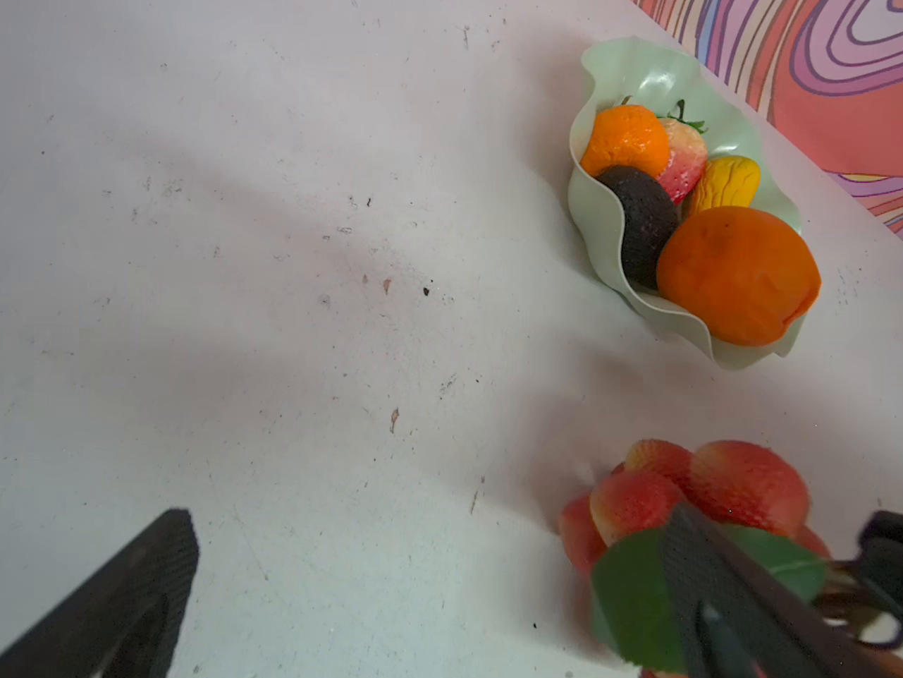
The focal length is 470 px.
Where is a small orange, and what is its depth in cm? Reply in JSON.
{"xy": [739, 271], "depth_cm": 26.1}
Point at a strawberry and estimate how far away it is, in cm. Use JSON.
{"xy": [748, 489], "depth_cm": 18.9}
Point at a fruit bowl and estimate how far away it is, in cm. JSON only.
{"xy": [631, 66], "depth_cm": 34.3}
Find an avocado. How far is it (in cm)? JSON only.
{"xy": [650, 210], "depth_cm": 30.3}
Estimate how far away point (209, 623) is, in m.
0.172
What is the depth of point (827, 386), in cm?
43.6
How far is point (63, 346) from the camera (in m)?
0.178
